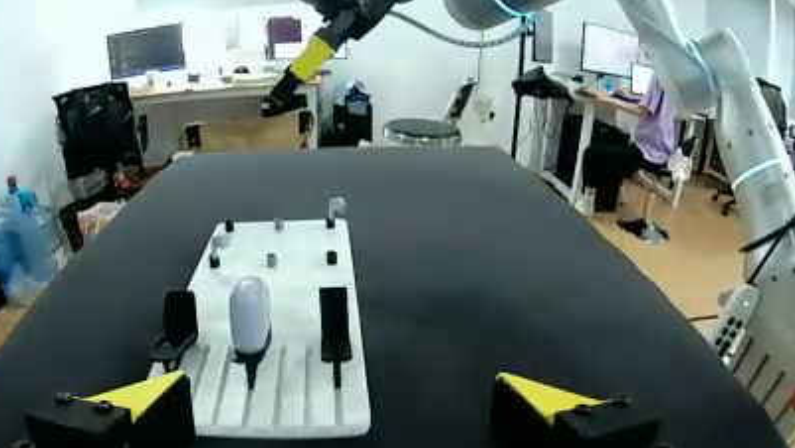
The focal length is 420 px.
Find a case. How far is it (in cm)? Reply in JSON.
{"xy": [252, 318], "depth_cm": 26.9}
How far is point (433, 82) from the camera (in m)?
2.889
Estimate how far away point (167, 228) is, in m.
0.512
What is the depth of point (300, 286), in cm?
38.0
